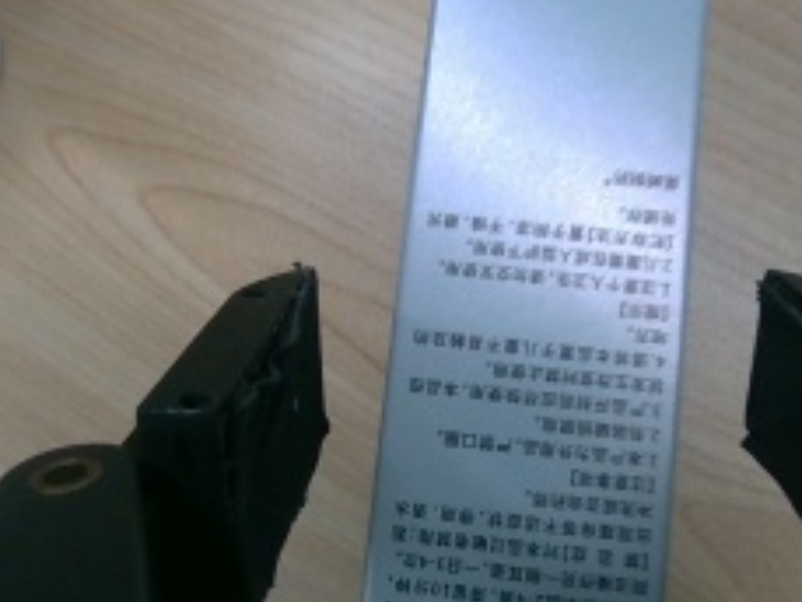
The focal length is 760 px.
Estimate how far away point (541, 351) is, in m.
0.09
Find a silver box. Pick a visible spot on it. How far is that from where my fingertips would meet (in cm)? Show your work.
Where the fingertips would meet: at (531, 316), depth ≈ 11.2 cm
Silver box: at (555, 253), depth ≈ 9.0 cm
Ahead = object depth − fingertip depth = 9.0 − 11.2 = -2.2 cm
Right of the fingertips ≈ 0.1 cm
Down from the fingertips ≈ -0.9 cm
Straight-line distance = √(ahead² + right² + down²) = √((-2.2)² + 0.1² + (-0.9)²) = 2.4 cm
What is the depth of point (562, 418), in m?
0.09
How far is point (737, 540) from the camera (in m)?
0.17
